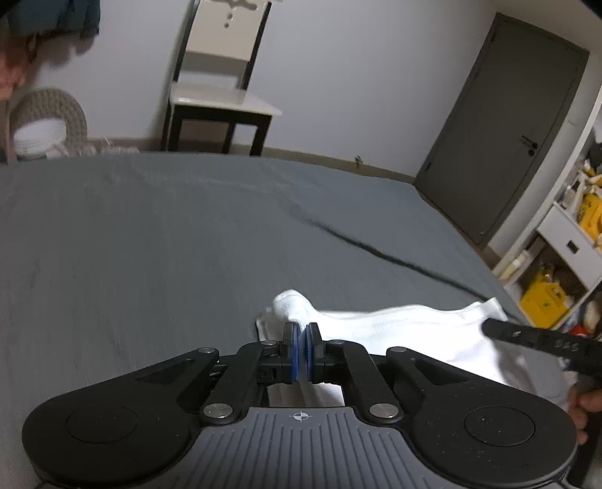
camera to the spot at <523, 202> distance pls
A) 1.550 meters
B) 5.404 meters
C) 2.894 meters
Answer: A)
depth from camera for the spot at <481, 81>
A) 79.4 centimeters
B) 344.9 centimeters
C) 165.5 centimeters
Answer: C)
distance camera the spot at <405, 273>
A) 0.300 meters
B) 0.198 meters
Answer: A)
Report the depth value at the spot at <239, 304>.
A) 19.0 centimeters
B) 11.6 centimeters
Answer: A)
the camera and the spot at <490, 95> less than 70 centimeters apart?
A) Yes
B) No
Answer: B)
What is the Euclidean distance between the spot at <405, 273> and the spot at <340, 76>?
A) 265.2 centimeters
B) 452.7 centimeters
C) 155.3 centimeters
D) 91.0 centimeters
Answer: C)
